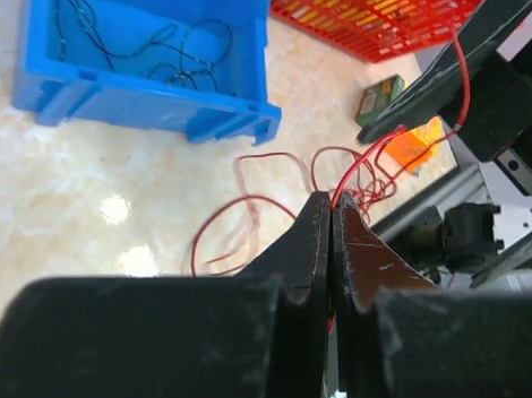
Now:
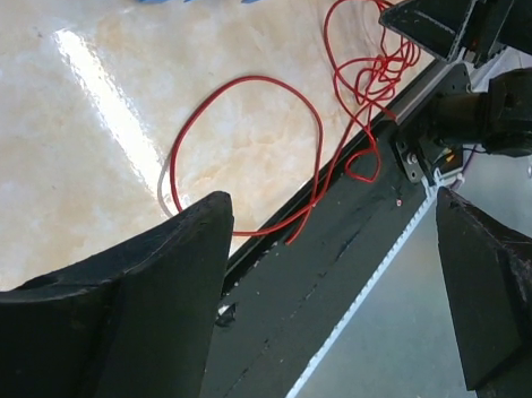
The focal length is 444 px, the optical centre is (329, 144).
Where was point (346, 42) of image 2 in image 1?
[329, 180]
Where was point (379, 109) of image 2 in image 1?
hidden
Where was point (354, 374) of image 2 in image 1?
out of view
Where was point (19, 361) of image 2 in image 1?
on the gripper
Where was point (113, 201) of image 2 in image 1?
[152, 266]
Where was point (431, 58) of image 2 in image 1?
[405, 199]
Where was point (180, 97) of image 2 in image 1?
[205, 204]
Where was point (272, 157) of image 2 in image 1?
hidden
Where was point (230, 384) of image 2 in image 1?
out of view
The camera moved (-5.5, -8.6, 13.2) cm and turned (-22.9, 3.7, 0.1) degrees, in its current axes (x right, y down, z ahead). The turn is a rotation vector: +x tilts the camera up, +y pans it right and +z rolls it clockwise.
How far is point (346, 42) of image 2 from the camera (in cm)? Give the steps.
In image 1: (329, 180)
Lens distortion: small
Without the rotation = (329, 180) rotated by (22.9, -3.7, -0.1) degrees = (299, -3)
Shift in x = 299 - 346 = -47 px
Pixels from centre = 299 - 329 = -30 px
Depth = (focal length * move right - pixels from centre * move ahead) / shift = (444 * (-5.5) - (-30) * 13.2) / (-47) = (-2442 - (-396)) / (-47) = -2046 / (-47) = 43.5 cm
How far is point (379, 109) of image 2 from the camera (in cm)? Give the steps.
In image 1: hidden, so can't triangulate
Depth by eye ≈ 47.6 cm
